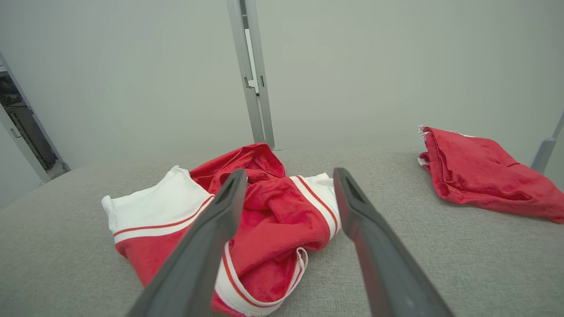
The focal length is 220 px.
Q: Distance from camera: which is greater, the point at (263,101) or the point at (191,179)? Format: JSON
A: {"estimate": "point at (263,101)"}
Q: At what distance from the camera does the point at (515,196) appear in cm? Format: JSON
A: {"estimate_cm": 25.5}
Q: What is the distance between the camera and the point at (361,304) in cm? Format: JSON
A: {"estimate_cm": 19.2}
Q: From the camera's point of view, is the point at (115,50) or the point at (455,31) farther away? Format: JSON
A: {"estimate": "point at (115,50)"}
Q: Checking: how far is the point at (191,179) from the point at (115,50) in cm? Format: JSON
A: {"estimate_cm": 74.5}
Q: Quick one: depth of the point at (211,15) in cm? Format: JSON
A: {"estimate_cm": 64.8}
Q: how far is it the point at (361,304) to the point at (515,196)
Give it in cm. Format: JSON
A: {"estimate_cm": 24.5}
